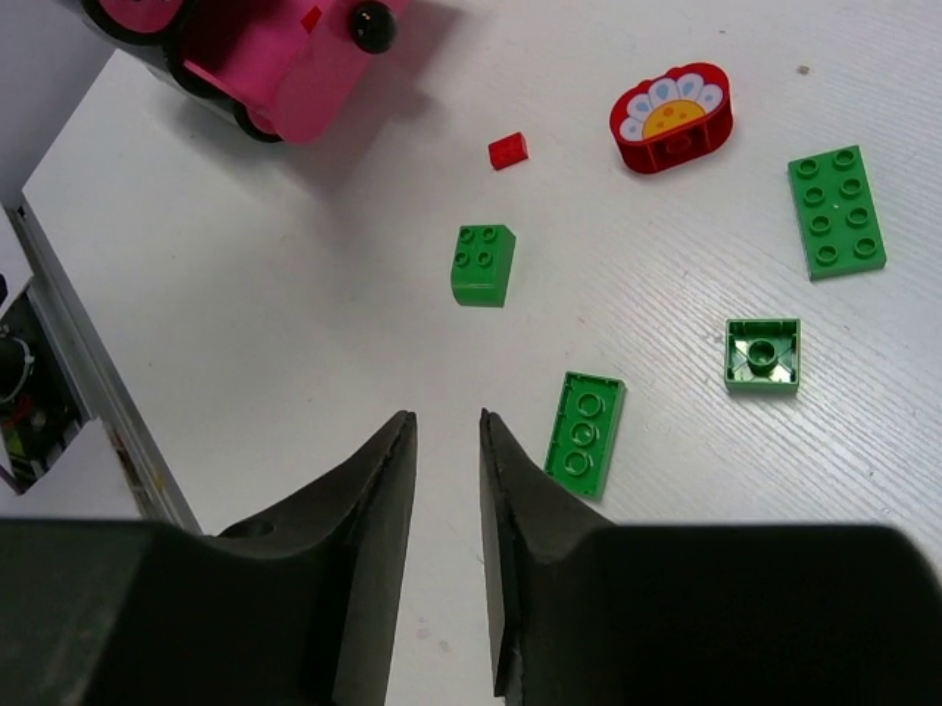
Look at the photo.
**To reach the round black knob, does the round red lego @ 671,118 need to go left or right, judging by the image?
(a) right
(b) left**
b

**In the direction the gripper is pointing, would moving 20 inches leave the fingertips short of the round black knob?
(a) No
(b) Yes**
a

